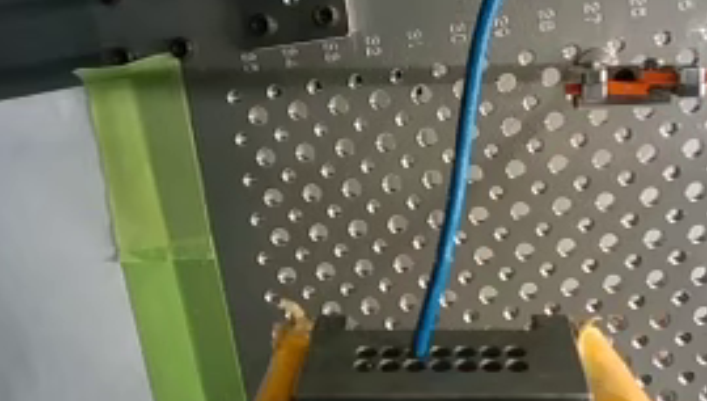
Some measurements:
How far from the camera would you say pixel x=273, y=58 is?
About 382 mm from the camera.
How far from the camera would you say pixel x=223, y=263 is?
About 405 mm from the camera.
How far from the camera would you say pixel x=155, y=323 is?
About 419 mm from the camera.
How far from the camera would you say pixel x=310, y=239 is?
About 394 mm from the camera.
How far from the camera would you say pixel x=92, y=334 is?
About 428 mm from the camera.
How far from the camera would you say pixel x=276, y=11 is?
About 374 mm from the camera.
